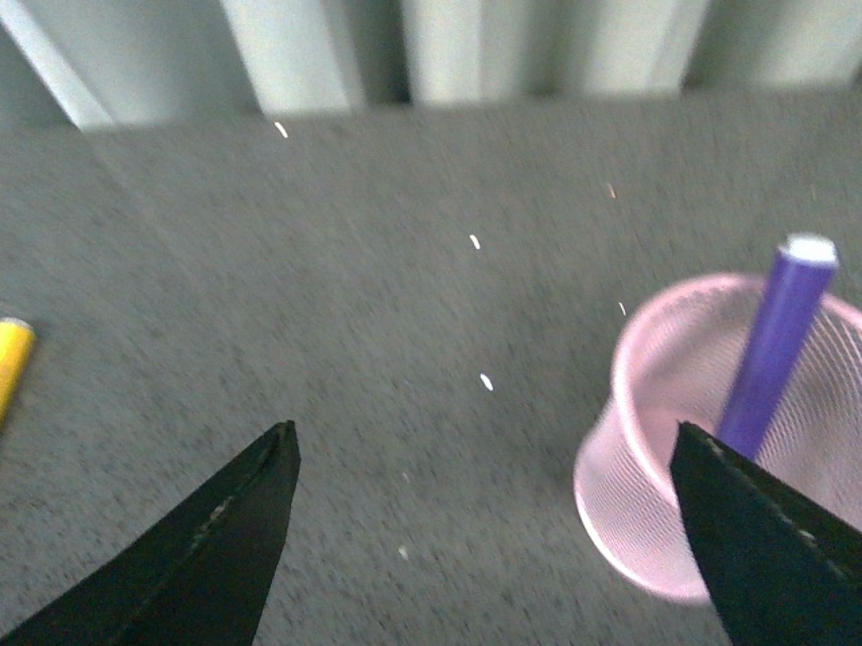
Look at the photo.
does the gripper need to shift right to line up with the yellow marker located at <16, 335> no
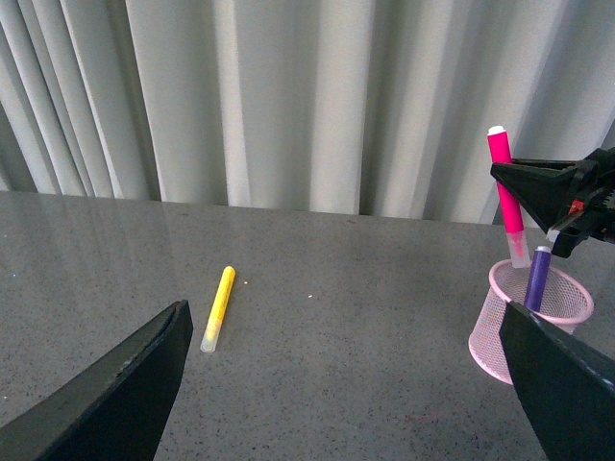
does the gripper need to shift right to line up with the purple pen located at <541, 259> yes
